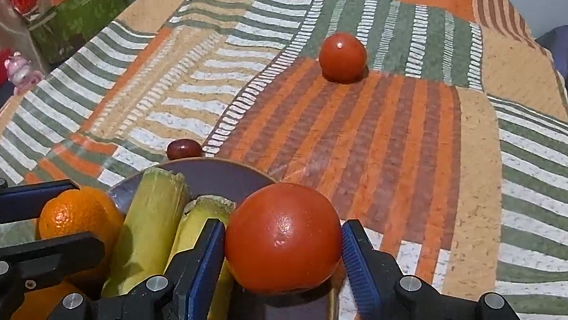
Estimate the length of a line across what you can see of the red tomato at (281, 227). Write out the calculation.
Actual size: about 4.5 cm
Endpoints: (276, 182), (288, 291)
Size in pixels = sqrt((288 - 276)^2 + (291 - 182)^2) = 110 px
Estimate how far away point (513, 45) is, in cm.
26.1
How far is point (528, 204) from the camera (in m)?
0.150
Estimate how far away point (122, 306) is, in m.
0.064
